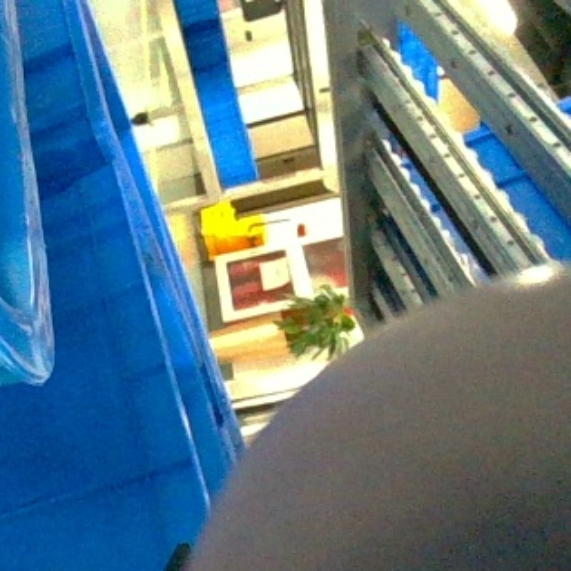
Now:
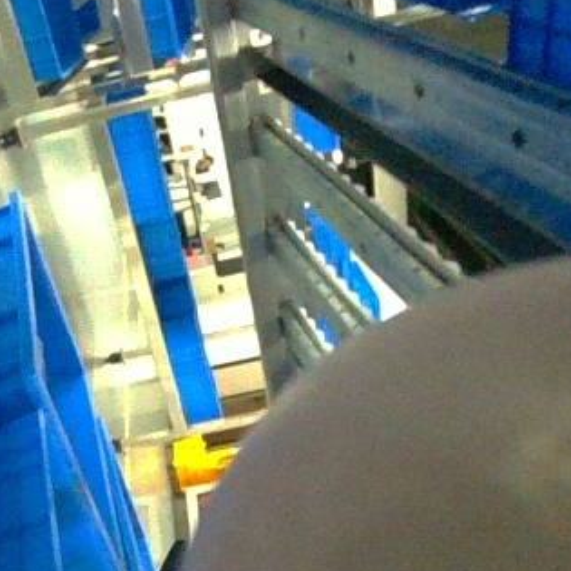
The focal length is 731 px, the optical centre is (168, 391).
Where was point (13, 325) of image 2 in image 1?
[70, 63]
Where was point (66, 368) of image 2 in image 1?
[119, 119]
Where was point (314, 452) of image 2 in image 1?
on the gripper
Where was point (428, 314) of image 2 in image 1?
on the gripper
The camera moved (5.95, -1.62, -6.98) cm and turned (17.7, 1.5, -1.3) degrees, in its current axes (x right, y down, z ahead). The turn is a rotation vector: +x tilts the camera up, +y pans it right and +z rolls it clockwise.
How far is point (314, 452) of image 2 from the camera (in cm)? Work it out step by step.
In image 1: it moves with the camera, so can't triangulate
Depth by eye ~ 6.7 cm
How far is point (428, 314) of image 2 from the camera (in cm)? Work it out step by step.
In image 1: it moves with the camera, so can't triangulate
Depth by eye ~ 7.1 cm
